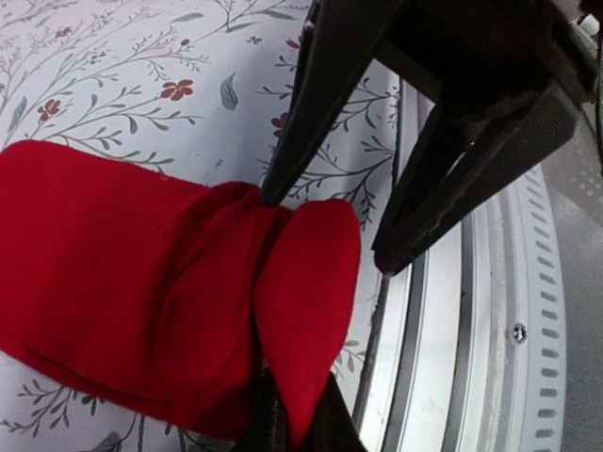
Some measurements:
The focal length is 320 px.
TCP approach offset of the socks at (x=142, y=283) (mm) = 16
sideways alignment to the socks at (x=142, y=283) (mm; use signs: + is right) = -52
Up or down in image to aim the jaws at the socks at (x=142, y=283) = up
